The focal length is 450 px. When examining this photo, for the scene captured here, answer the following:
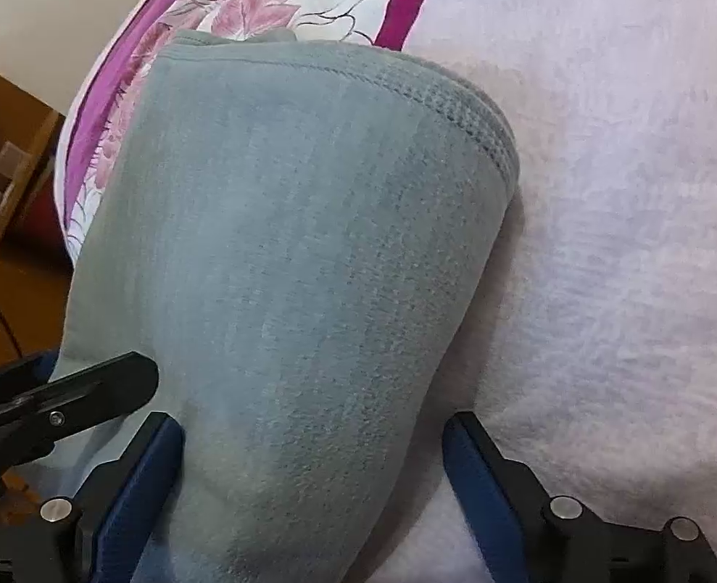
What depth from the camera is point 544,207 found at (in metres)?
0.087

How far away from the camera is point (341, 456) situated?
0.083 m

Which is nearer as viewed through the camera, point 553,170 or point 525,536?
point 525,536

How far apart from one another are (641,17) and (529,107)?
47 mm

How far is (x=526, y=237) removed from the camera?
88mm

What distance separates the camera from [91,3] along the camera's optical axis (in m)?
1.016

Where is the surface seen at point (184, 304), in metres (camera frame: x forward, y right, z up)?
(0.110, -0.046, -0.003)

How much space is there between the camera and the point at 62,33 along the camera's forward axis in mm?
992

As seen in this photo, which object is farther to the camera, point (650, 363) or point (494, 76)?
point (494, 76)

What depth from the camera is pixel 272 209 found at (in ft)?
0.310

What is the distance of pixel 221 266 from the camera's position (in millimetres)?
102

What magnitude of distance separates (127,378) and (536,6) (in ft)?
0.561

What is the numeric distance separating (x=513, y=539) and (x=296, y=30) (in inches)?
7.80

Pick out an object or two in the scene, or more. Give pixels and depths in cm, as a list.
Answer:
- grey pants [300,221]: 9.0 cm
- pale pink blanket [676,178]: 7.1 cm

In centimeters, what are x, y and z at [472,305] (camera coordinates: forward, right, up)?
(9.6, 2.5, -0.3)

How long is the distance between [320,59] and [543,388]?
0.284 ft

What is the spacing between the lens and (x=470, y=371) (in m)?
0.095

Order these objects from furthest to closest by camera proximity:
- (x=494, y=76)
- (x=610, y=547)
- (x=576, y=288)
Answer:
1. (x=494, y=76)
2. (x=576, y=288)
3. (x=610, y=547)
